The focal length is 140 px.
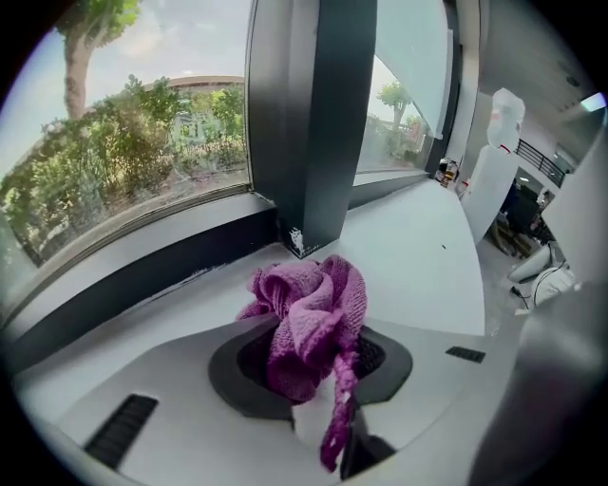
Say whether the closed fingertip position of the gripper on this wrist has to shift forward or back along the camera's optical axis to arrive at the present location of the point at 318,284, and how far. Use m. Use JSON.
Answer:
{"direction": "back", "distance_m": 0.024}

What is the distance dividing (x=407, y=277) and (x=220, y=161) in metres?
0.290

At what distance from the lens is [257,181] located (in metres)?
0.172

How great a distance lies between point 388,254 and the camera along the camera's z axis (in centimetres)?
18.9

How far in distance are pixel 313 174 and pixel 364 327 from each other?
0.378 feet

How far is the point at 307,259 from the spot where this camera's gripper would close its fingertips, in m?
0.067

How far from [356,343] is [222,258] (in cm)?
14.7

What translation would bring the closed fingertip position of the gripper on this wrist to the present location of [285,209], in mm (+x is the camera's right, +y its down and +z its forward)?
(-29, -88, 37)

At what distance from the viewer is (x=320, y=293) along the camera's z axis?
0.079m

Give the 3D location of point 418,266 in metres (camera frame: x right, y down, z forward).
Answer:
(0.163, 0.035, 0.176)

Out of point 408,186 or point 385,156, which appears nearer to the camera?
point 385,156

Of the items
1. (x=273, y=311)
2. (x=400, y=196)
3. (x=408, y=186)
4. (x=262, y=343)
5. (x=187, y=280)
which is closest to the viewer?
(x=262, y=343)

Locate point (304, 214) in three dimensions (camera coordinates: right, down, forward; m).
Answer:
(-0.001, -0.026, 0.127)

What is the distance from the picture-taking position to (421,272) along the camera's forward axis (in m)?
0.166

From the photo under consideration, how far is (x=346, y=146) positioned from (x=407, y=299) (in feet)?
0.564

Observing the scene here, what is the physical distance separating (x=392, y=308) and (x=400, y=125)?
27.41 inches

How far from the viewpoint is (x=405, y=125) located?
0.454 metres

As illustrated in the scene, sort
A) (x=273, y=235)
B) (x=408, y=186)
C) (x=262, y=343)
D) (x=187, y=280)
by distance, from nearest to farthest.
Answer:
(x=262, y=343) → (x=187, y=280) → (x=273, y=235) → (x=408, y=186)

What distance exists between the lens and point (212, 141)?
14.1 cm

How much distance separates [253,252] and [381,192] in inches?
14.21

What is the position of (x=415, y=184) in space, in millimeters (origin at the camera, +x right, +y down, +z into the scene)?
(587, -310, 627)

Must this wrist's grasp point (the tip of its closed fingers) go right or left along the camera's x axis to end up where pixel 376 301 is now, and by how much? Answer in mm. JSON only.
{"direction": "right", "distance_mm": 65}

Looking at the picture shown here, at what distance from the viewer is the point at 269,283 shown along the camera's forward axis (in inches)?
3.30

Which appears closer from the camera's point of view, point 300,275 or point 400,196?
point 300,275

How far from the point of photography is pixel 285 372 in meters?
0.071

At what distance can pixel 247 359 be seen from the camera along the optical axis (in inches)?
2.43
